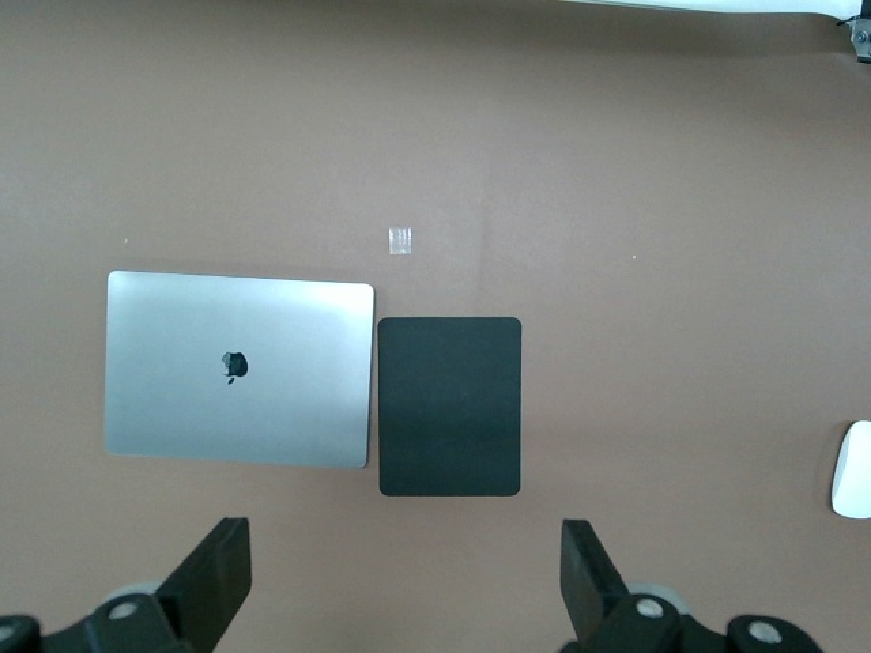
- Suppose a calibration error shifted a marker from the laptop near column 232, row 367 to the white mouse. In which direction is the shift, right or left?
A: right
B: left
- A
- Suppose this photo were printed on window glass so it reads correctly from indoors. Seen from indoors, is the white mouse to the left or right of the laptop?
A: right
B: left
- A
